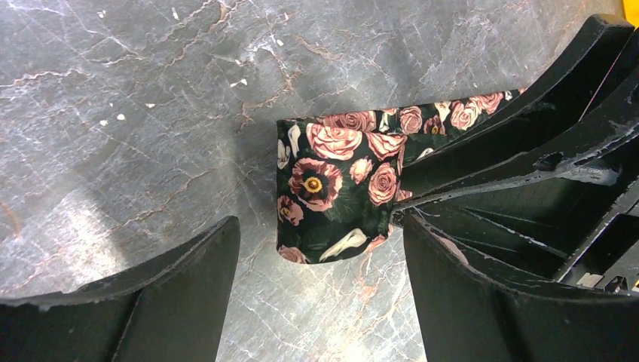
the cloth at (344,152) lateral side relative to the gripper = right
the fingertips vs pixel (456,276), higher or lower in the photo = higher
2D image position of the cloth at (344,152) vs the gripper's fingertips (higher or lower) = higher
